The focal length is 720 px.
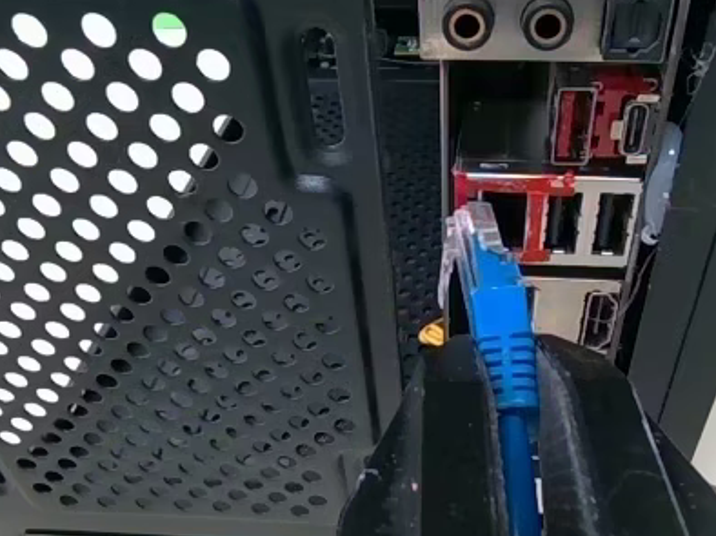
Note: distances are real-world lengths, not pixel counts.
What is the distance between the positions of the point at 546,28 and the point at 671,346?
2.70 inches

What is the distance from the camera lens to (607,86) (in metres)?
0.109

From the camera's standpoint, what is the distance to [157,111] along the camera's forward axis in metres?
0.117

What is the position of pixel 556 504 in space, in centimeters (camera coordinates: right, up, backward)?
(2.0, -2.4, -7.0)

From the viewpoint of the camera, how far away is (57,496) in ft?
0.634

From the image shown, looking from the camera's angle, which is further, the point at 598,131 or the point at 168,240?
the point at 168,240

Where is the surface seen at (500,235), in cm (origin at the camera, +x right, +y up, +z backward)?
(2.6, 0.6, -12.9)

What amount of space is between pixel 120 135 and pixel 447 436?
8.0 cm

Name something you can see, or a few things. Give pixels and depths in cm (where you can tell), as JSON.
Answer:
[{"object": "blue ethernet cable", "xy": [506, 357]}, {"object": "red-rimmed port", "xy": [509, 204], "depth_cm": 12.5}]

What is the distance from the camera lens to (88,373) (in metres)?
0.161

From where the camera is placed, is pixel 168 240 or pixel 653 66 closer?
pixel 653 66

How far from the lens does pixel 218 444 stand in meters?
0.175

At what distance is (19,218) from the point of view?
5.31 inches

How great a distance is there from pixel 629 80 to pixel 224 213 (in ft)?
0.234

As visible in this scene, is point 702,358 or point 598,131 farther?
point 702,358

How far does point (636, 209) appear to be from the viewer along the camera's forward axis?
12.1 cm

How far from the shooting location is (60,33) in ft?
0.363
